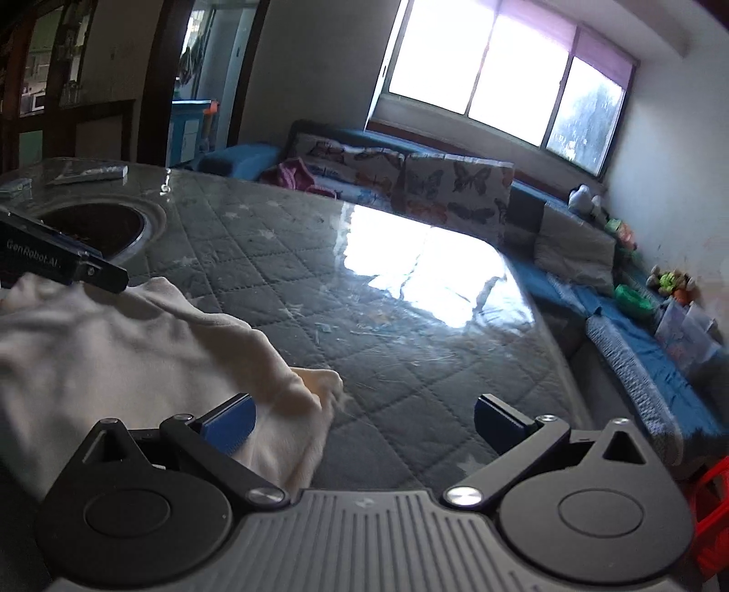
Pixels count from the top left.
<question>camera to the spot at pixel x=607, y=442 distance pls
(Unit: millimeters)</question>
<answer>Approximately 63 millimeters.</answer>
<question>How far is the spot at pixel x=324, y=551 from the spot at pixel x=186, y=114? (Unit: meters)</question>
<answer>About 3.414 meters, straight-line.</answer>
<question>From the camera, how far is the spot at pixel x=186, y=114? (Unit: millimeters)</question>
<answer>About 2404 millimeters from the camera.</answer>
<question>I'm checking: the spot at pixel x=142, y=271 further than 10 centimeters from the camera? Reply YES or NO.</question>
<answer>YES</answer>
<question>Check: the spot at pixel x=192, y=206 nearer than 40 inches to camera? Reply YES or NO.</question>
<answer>YES</answer>
